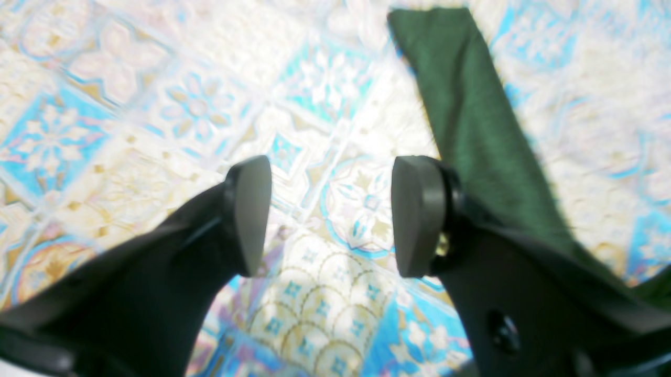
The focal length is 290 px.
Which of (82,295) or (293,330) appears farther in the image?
(293,330)

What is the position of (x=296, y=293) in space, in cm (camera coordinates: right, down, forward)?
(-3.3, 7.6, 21.3)

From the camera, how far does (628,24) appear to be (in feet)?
0.984

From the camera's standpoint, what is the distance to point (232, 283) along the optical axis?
0.212m

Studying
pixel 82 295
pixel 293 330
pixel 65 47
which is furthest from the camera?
pixel 65 47

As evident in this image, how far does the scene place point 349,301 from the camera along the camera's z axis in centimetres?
21.4

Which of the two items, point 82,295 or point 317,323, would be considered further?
point 317,323

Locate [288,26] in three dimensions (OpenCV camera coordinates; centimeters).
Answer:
(-5.0, -15.6, 26.7)

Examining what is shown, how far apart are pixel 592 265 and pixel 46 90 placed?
0.484 metres

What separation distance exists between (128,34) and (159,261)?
29.4 centimetres

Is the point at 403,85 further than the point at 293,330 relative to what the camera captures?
Yes

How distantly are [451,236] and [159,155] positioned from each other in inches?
9.39

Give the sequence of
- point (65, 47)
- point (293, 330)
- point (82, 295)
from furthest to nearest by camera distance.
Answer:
point (65, 47) > point (293, 330) > point (82, 295)

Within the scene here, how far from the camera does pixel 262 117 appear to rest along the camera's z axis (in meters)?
0.246

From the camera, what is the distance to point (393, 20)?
27.1cm

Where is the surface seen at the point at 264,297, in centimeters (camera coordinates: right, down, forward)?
(-5.7, 7.9, 21.1)

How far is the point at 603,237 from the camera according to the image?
0.240 m

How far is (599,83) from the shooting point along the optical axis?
0.926 feet

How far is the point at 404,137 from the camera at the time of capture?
249 millimetres

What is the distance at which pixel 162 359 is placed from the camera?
6.5 centimetres

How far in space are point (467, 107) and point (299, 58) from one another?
0.527ft

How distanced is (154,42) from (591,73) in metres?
0.424

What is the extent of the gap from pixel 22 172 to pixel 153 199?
110 mm
